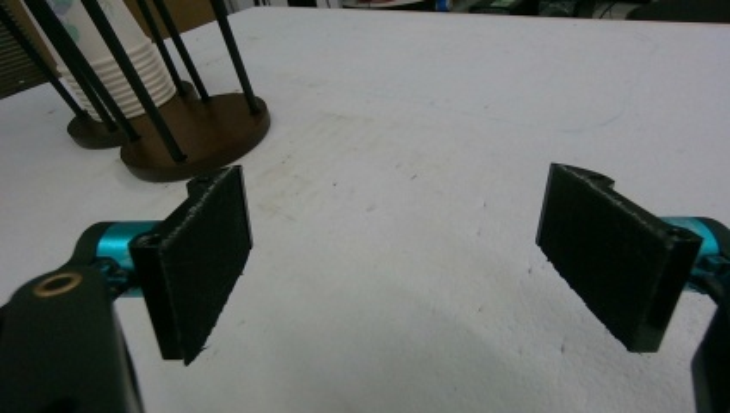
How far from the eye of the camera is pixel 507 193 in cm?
18.5

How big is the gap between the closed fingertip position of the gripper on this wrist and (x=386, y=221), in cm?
7.1

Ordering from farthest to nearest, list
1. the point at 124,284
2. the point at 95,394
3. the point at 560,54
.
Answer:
the point at 560,54 → the point at 124,284 → the point at 95,394

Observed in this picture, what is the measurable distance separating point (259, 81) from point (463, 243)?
0.273m

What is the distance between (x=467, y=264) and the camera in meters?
0.156

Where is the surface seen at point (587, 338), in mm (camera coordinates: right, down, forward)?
(75, 45, 125)

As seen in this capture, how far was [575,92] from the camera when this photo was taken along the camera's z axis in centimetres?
25.0

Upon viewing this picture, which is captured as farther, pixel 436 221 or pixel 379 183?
pixel 379 183

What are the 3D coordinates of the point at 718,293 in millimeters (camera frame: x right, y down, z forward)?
(62, 15, 65)

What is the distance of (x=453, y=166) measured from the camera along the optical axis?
0.682ft

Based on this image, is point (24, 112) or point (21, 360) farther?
point (24, 112)

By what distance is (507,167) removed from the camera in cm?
20.0

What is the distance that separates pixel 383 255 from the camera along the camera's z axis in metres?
0.167

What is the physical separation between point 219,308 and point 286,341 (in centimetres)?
6.3

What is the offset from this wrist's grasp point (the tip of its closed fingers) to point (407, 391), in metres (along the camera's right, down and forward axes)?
(0.005, 0.054, 0.009)

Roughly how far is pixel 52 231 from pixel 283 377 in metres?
0.184

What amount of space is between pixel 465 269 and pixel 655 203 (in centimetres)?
9.2

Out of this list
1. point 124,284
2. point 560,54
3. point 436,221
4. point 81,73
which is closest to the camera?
point 124,284

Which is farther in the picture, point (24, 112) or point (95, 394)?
point (24, 112)

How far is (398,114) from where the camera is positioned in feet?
0.860

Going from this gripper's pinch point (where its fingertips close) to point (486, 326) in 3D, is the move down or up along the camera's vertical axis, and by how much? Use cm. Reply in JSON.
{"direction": "down", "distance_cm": 3.7}

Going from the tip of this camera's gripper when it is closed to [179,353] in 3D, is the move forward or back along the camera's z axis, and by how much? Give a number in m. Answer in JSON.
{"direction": "back", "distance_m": 0.043}

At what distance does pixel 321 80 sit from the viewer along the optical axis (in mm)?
334

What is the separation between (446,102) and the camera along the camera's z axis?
26.6 cm

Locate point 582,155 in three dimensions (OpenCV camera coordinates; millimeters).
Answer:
(116, -27, 198)

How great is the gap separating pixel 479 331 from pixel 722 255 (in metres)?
0.078
